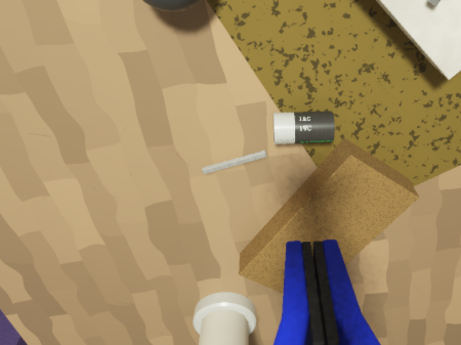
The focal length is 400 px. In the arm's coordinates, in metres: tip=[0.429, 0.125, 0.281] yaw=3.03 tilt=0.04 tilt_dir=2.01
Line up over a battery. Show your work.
Battery: pixel (303, 127)
Where the gripper would land: (272, 15)
Gap right in the picture ≈ 0.028 m
Gap up in the picture ≈ -0.104 m
Picture right, in the arm's axes = (cos(yaw), sin(yaw)) = (cos(3.03), sin(3.03)) = (-0.994, 0.111)
Picture up, in the arm's axes = (-sin(yaw), cos(yaw)) = (-0.111, -0.994)
Move = gap right * picture right + gap up * picture up = 0.028 * (-0.994, 0.111) + (-0.104) * (-0.111, -0.994) = (-0.016, 0.106) m
Goal = tip + move = (0.429, 0.125) + (-0.016, 0.106) = (0.413, 0.231) m
Length of the move = sqrt((-0.016)^2 + 0.106^2) = 0.107 m
Already lined up (within 0.02 m)? 0.107 >= 0.02, so no
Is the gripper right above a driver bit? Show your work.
Driver bit: pixel (234, 162)
Where the gripper would land: (272, 15)
Gap right in the picture ≈ -0.047 m
Gap up in the picture ≈ -0.158 m
Picture right, in the arm's axes = (cos(yaw), sin(yaw)) = (cos(3.03), sin(3.03)) = (-0.994, 0.111)
Picture up, in the arm's axes = (-sin(yaw), cos(yaw)) = (-0.111, -0.994)
Move = gap right * picture right + gap up * picture up = -0.047 * (-0.994, 0.111) + (-0.158) * (-0.111, -0.994) = (0.064, 0.152) m
Goal = tip + move = (0.429, 0.125) + (0.064, 0.152) = (0.493, 0.277) m
Length of the move = sqrt(0.064^2 + 0.152^2) = 0.165 m
Lined up (within 0.02 m)? 0.165 >= 0.02, so no
